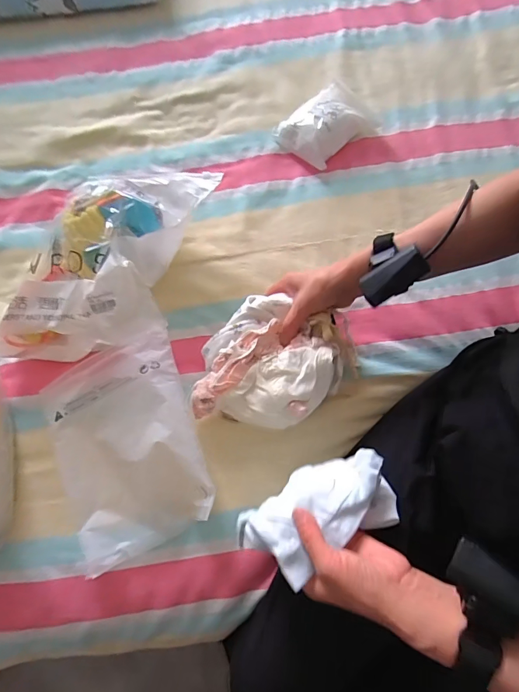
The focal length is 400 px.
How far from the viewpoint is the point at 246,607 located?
1.590 ft

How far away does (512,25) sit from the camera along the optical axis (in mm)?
689

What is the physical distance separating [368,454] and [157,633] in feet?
1.15

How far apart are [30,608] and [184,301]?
42.4 centimetres

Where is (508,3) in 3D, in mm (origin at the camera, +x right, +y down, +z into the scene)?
(454, -618, 711)

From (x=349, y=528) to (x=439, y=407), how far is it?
150 millimetres

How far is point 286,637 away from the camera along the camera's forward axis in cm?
44.5

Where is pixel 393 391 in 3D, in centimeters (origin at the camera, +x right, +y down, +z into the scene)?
(18.2, 6.3, 52.2)

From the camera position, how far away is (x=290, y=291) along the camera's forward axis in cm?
50.4

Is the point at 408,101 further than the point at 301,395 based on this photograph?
Yes

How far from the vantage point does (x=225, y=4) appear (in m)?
0.76

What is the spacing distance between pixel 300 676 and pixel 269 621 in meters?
0.06

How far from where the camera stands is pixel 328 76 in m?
0.67

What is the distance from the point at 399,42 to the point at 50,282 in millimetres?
708

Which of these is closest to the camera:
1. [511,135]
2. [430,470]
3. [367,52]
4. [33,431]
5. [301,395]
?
[430,470]

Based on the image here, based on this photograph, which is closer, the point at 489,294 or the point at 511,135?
the point at 489,294

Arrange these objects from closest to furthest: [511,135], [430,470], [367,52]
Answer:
[430,470]
[511,135]
[367,52]

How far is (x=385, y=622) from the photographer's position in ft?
0.98

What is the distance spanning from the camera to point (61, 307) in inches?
20.34

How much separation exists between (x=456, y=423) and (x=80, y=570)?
1.532 feet

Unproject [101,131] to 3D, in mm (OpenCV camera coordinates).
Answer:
(-262, -357, 696)

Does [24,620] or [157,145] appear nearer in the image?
[24,620]

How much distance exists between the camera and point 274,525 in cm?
35.8
